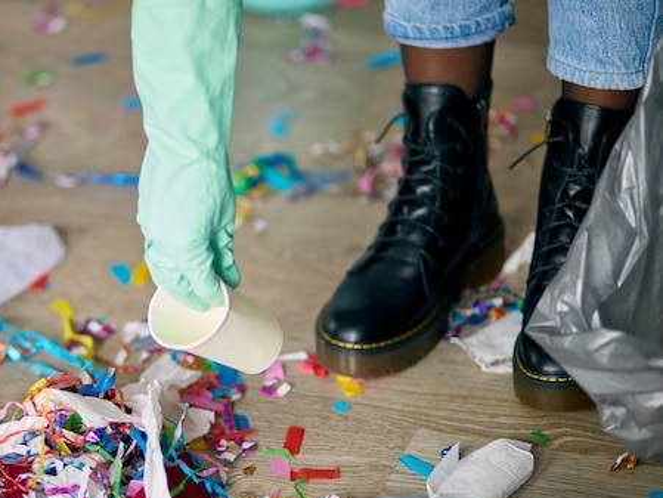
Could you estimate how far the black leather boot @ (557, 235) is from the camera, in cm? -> Around 120.9 cm.
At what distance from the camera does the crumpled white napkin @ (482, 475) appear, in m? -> Around 1.121 m.
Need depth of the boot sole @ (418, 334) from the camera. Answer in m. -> Around 1.250 m.
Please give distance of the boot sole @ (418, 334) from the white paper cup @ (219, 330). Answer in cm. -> Around 22.5 cm.
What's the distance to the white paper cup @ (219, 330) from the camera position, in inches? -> Around 42.9 in.
